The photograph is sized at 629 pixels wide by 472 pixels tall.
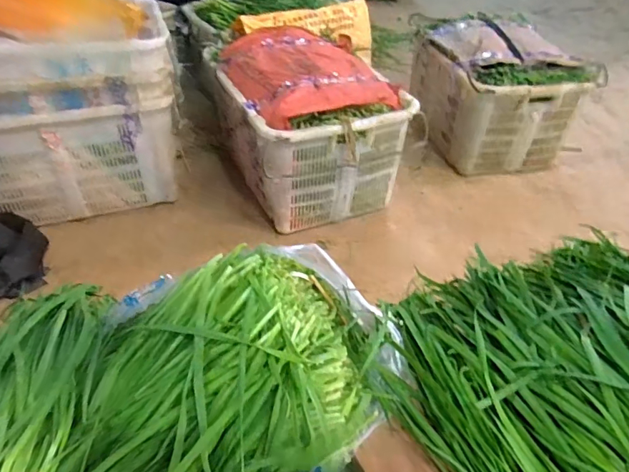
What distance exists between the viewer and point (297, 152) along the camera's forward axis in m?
1.158

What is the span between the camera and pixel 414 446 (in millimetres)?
526

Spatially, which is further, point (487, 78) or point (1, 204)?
point (487, 78)

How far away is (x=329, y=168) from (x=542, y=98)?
700 millimetres

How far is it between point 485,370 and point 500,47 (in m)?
1.220

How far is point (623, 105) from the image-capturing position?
74.41 inches

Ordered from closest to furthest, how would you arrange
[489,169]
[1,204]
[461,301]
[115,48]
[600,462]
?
[600,462] → [461,301] → [115,48] → [1,204] → [489,169]

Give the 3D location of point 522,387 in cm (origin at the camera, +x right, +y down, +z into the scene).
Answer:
(23.4, 17.1, 52.5)

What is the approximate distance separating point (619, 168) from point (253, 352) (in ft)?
5.382

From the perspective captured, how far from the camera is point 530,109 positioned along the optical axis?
4.638 ft

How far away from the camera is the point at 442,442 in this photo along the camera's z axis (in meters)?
0.521

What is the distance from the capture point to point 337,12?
1.702m

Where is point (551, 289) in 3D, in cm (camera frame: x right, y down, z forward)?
(32.9, 7.4, 64.6)

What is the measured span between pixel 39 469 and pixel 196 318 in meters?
0.206

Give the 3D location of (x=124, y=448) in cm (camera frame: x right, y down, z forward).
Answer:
(-19.3, 21.4, 48.0)

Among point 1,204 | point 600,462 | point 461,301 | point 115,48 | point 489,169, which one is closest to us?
point 600,462

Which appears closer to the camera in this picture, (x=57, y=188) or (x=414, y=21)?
(x=57, y=188)

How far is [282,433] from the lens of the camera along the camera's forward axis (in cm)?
47.3

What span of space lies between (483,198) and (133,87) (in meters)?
1.051

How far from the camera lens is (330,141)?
1172 millimetres

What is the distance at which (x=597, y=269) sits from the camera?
2.214ft

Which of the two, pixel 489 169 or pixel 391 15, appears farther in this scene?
pixel 391 15

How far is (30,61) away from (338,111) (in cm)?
71.3
